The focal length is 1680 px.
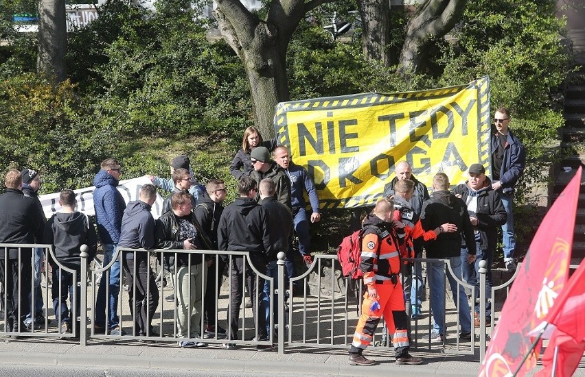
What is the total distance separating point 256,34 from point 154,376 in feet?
32.0

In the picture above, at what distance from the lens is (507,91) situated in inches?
999

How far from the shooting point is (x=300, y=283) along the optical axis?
20.5 metres

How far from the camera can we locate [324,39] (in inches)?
1288

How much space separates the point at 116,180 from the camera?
17791 millimetres

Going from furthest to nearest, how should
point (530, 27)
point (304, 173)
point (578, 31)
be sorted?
point (530, 27), point (304, 173), point (578, 31)

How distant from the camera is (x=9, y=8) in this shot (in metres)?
34.4

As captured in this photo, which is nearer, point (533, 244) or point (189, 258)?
point (533, 244)

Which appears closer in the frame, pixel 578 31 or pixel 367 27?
pixel 578 31

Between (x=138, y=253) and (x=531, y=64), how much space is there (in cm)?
1271

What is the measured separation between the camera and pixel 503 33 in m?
30.2

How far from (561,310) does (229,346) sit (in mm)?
8829

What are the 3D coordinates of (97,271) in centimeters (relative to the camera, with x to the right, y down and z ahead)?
(-191, 82, 1647)

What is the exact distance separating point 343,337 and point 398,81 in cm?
1105

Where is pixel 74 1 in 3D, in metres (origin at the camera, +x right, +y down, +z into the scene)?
(-4.80, -4.13, 37.04)

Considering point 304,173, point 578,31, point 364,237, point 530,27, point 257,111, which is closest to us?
point 578,31

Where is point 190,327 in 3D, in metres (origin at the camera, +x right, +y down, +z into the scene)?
(-1.00, 1.36, 16.47)

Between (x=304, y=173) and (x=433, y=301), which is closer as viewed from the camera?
(x=433, y=301)

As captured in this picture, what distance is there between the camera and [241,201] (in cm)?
1624

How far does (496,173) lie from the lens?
20.3 m

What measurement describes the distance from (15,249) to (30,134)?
10.7 m

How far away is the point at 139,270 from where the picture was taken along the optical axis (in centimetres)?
1650

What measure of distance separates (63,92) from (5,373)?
15.2m
